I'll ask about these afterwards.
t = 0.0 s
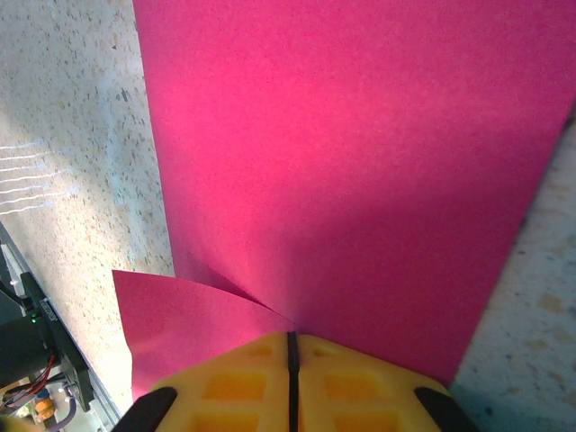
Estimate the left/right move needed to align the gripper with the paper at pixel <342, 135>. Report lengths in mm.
right: 9mm
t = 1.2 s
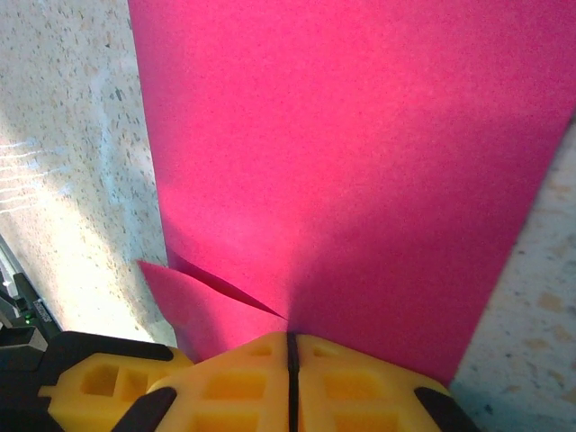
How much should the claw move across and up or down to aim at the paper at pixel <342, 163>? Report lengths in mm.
right: 9mm, up: 52mm
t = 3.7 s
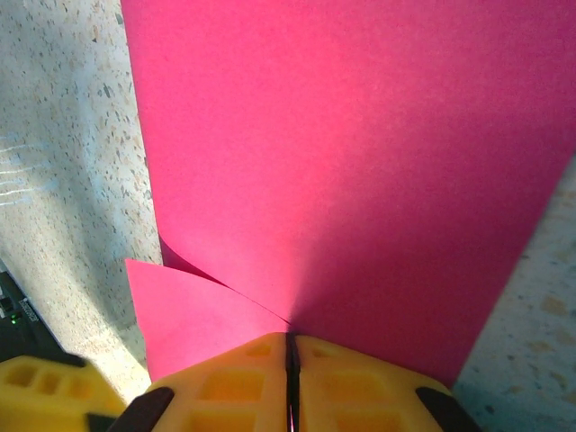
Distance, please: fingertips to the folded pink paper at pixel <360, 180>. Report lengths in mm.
51mm
